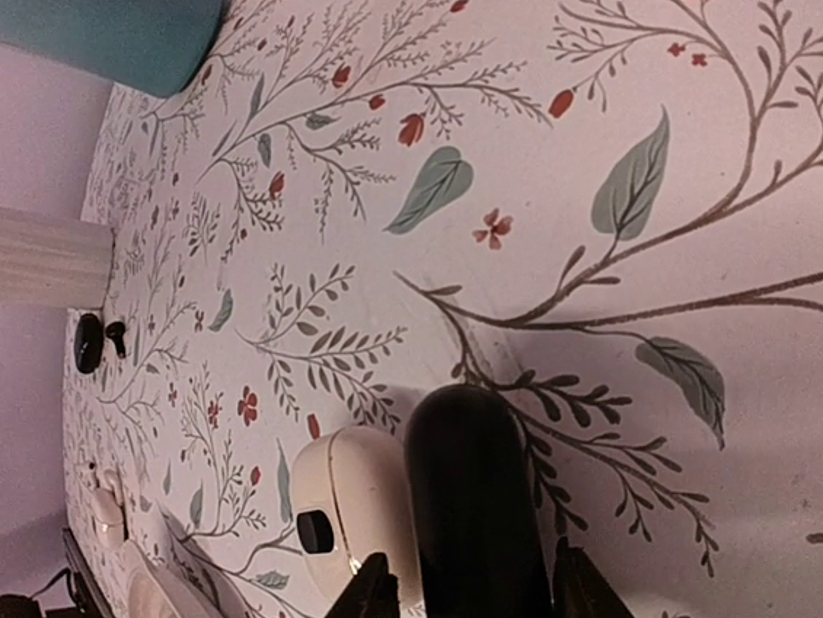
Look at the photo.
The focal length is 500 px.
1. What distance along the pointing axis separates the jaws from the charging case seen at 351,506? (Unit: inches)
0.9 inches.
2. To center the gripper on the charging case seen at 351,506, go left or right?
Left.
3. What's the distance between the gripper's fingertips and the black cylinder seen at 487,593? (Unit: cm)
1.1 centimeters.
